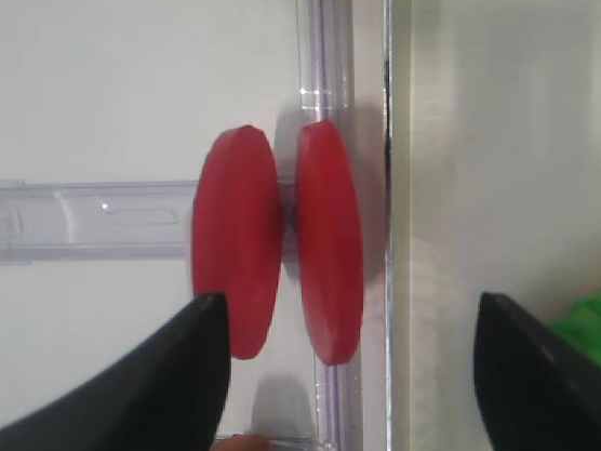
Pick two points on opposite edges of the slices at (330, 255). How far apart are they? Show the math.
Physical size ≈ 7.8 cm
Edge pixels: (324, 120), (336, 364)
Size in pixels = sqrt((336 - 324)^2 + (364 - 120)^2) = 244 px
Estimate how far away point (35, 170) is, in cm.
23.7
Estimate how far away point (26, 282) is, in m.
0.249
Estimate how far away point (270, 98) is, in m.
0.220
